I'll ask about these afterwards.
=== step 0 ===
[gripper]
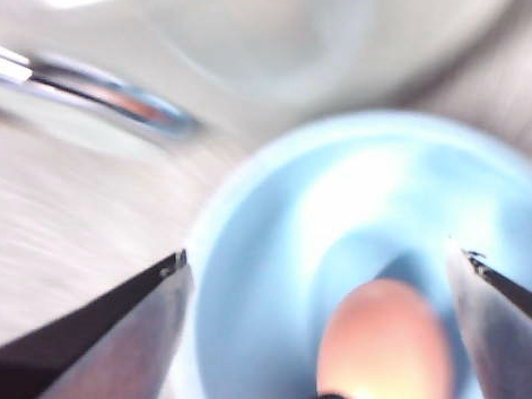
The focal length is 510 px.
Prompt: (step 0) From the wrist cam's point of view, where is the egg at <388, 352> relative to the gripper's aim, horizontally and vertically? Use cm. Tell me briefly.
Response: Move 2.0 cm to the right and 3.7 cm down.

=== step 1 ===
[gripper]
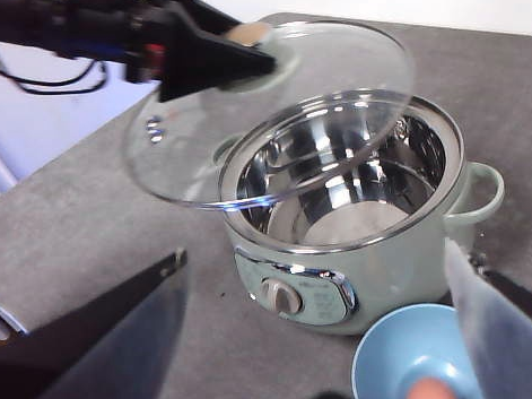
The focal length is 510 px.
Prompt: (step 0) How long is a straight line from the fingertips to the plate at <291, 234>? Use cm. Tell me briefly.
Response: It measures 4.1 cm.

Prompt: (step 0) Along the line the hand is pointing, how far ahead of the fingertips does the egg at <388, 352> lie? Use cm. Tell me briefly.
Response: The egg at <388, 352>: 0.9 cm.

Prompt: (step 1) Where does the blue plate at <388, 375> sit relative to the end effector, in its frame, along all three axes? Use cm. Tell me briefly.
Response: The move is 5.5 cm to the right, 24.6 cm down and 21.8 cm forward.

